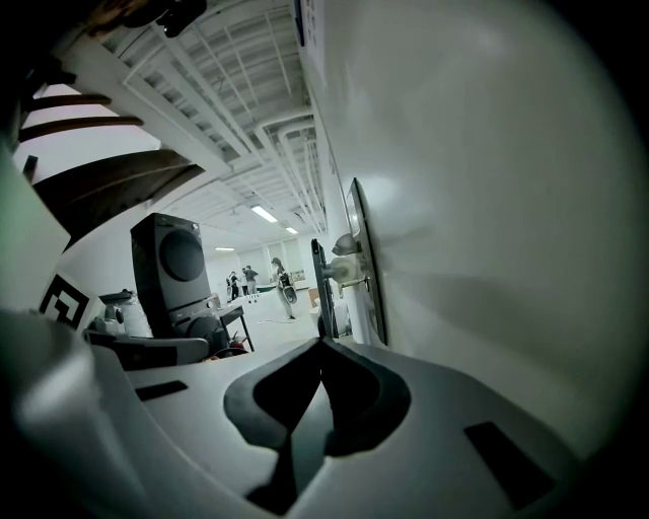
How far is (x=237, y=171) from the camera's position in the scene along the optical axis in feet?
5.35

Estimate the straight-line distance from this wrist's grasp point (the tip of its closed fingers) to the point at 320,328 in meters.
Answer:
0.72

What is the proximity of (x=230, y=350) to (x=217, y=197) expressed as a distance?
2.53m

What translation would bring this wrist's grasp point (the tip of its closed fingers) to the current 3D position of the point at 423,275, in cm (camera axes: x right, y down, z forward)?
(10.2, -4.0, 2.2)

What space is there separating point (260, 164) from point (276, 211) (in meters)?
2.21

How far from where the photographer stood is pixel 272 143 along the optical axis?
1.26 m

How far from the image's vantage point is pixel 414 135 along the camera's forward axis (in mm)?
87

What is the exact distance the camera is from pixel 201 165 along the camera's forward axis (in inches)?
50.49

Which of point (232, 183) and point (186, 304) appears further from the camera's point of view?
point (232, 183)

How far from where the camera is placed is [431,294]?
4.68 inches

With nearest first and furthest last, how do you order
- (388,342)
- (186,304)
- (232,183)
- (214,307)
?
(388,342) → (186,304) → (214,307) → (232,183)

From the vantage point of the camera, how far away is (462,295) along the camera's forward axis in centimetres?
8.1

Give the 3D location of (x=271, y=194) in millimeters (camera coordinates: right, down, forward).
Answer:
(-1040, -1378, 2902)

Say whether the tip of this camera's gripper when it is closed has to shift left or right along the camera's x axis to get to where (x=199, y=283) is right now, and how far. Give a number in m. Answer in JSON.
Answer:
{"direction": "left", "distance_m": 1.196}

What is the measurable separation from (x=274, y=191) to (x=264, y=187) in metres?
0.28

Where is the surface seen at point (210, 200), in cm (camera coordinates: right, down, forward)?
(-203.5, -111.8, 232.3)

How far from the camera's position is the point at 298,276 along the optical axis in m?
6.26

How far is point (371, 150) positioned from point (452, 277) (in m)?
0.17

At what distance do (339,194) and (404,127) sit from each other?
0.67 meters

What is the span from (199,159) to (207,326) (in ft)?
5.69

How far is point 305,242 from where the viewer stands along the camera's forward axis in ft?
20.89

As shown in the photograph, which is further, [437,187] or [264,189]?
[264,189]

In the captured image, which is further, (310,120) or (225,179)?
(225,179)

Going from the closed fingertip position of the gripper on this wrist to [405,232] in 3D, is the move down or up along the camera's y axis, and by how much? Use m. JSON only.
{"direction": "up", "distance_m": 0.083}

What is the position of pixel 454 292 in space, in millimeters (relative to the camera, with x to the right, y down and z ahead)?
(95, 22, 89)

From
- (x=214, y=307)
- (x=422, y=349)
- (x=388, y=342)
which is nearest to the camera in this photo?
(x=422, y=349)

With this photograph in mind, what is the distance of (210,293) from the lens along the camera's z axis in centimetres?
138.5
